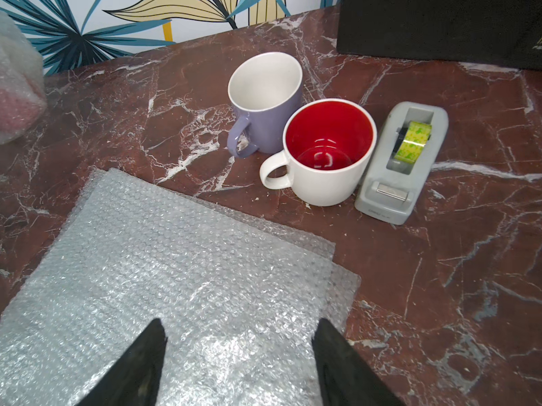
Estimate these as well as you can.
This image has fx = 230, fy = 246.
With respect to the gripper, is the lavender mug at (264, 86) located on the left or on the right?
Right.
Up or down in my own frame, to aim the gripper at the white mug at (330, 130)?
Up.
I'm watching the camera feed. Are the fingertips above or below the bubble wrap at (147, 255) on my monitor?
Below.
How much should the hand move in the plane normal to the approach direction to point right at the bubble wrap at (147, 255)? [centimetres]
12.5 cm left, then 11.5 cm down.
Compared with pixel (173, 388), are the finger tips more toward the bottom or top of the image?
Top.
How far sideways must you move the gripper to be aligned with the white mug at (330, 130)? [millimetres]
103 mm right.
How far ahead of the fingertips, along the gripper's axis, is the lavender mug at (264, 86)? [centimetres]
27.6 cm.
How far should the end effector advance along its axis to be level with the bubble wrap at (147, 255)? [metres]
0.184 m.
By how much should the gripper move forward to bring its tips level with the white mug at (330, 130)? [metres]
0.205 m.
